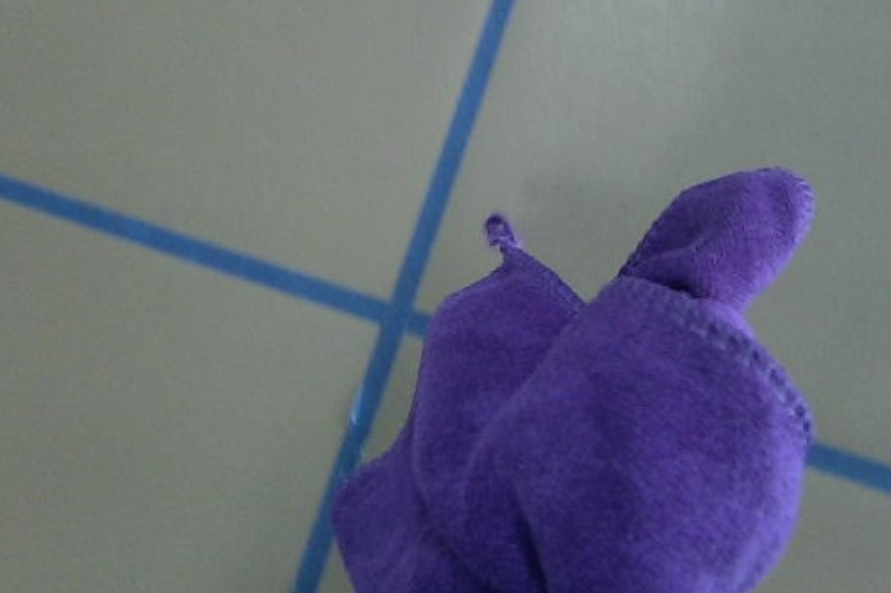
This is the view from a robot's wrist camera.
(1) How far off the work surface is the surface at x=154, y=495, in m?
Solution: Its height is 0.000 m.
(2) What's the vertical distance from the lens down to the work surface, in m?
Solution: The camera is at 0.362 m.
